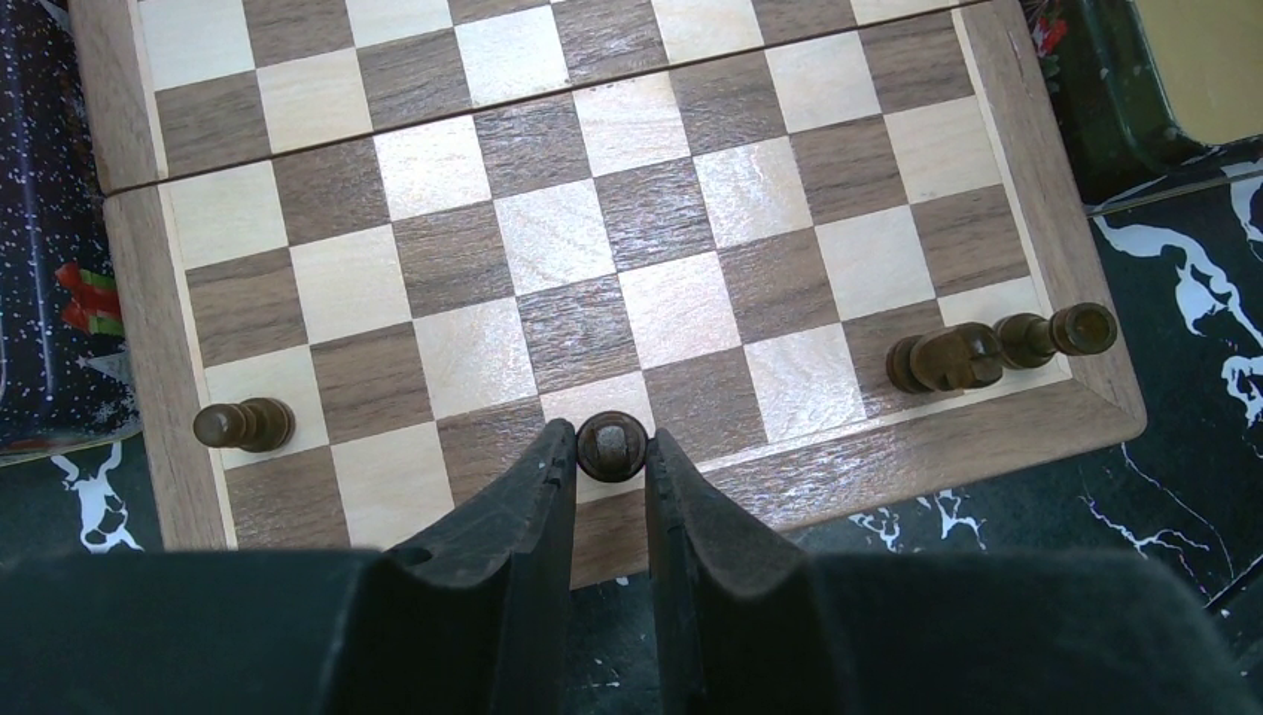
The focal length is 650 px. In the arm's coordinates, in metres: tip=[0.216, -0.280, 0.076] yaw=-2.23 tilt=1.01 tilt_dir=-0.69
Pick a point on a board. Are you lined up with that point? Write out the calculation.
Board: at (660, 245)
Spot straight below the gripper: (609, 440)
Error right in the picture ≈ 0.015 m
Error up in the picture ≈ 0.059 m
Picture right, in the arm's axes = (cos(yaw), sin(yaw)) = (cos(-2.23), sin(-2.23)) = (-0.612, -0.790)
Picture up, in the arm's axes = (-sin(yaw), cos(yaw)) = (0.790, -0.612)
Move = error right · picture right + error up · picture up = 0.015 · (-0.612, -0.790) + 0.059 · (0.790, -0.612) = (0.037, -0.048) m
New position = tip + move = (0.216, -0.280) + (0.037, -0.048) = (0.253, -0.328) m
Distance to move = √(0.037² + (-0.048)²) = 0.061 m
Lined up (within 0.02 m)? 0.061 ≥ 0.02, so no
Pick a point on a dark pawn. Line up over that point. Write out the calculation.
Dark pawn: at (252, 425)
Spot straight below the gripper: (609, 440)
Error right in the picture ≈ -0.092 m
Error up in the picture ≈ 0.005 m
Picture right, in the arm's axes = (cos(yaw), sin(yaw)) = (cos(-2.23), sin(-2.23)) = (-0.612, -0.790)
Picture up, in the arm's axes = (-sin(yaw), cos(yaw)) = (0.790, -0.612)
Move = error right · picture right + error up · picture up = -0.092 · (-0.612, -0.790) + 0.005 · (0.790, -0.612) = (0.060, 0.070) m
New position = tip + move = (0.216, -0.280) + (0.060, 0.070) = (0.276, -0.210) m
Distance to move = √(0.060² + 0.070²) = 0.092 m
Lined up already (within 0.02 m)? 0.092 ≥ 0.02, so no
